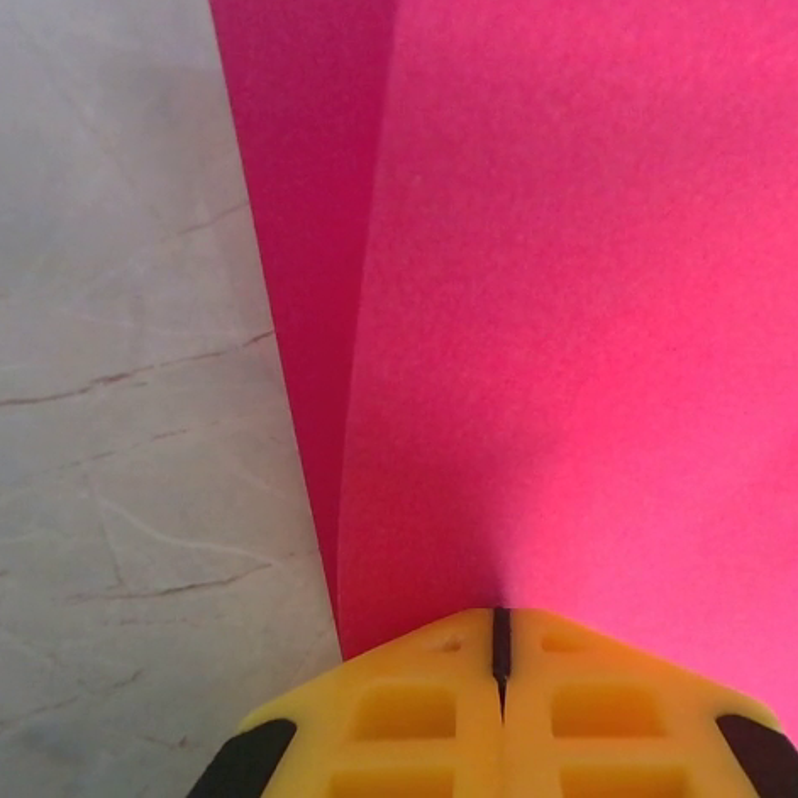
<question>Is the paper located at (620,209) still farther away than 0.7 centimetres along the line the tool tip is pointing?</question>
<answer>Yes</answer>
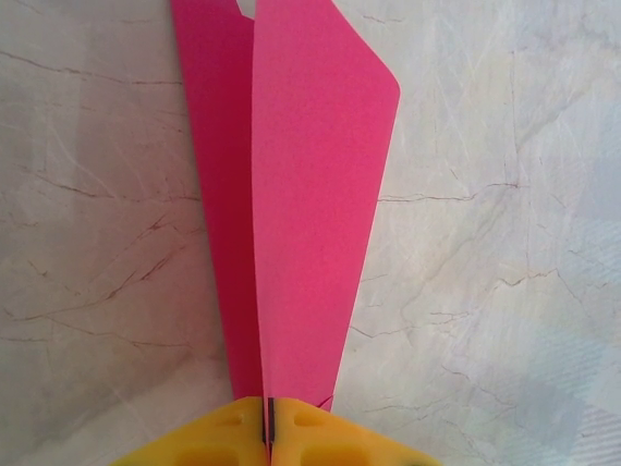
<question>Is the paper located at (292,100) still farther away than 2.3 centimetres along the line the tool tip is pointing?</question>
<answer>Yes</answer>
